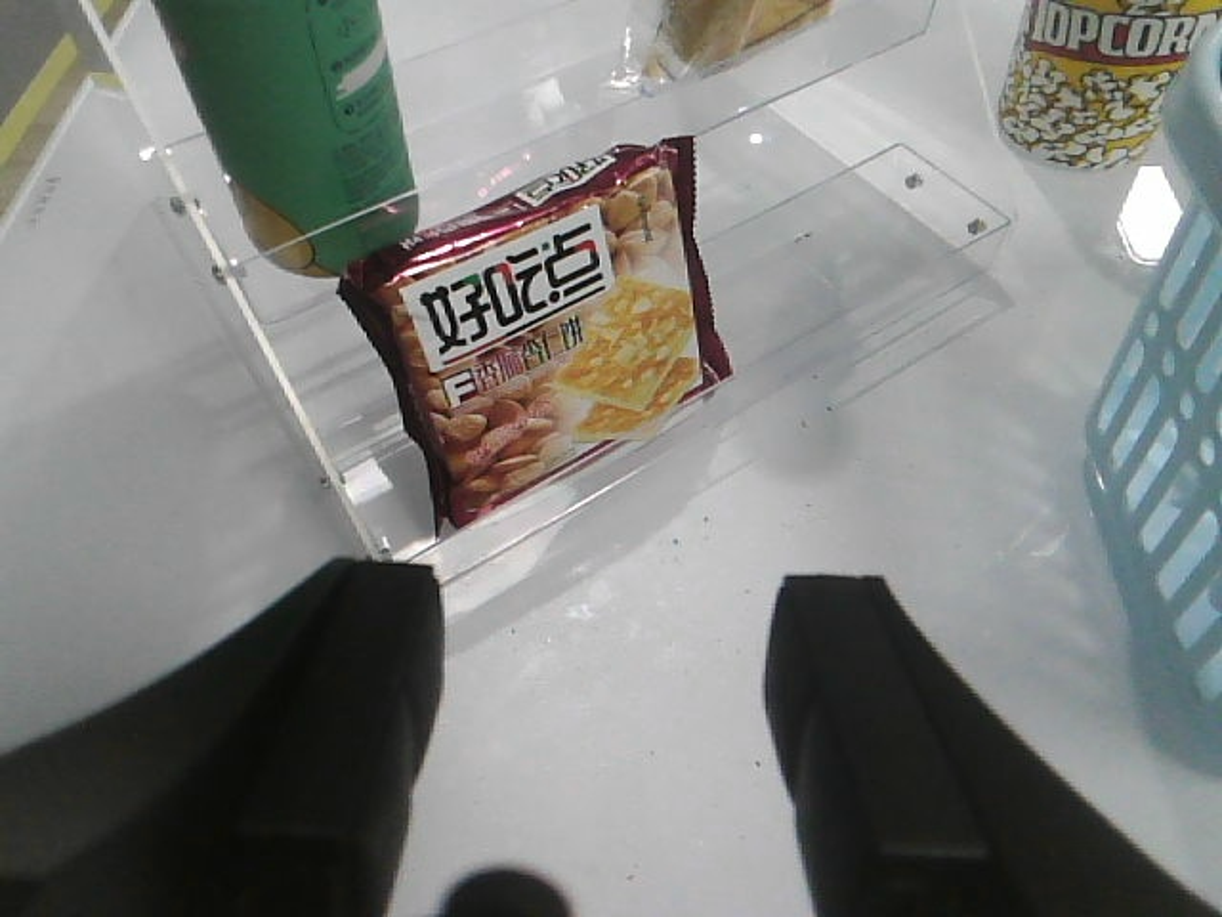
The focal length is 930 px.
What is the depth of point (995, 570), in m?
0.389
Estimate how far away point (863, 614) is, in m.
0.104
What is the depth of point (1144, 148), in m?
0.535
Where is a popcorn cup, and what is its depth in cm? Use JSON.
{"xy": [1096, 62], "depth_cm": 48.7}
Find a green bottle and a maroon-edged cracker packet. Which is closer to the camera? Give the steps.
Green bottle: pixel (291, 85), depth ≈ 29.1 cm
Maroon-edged cracker packet: pixel (541, 329), depth ≈ 35.0 cm
Depths: 29.1 < 35.0
Answer: green bottle
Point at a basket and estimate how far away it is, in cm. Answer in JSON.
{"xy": [1156, 415], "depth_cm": 34.9}
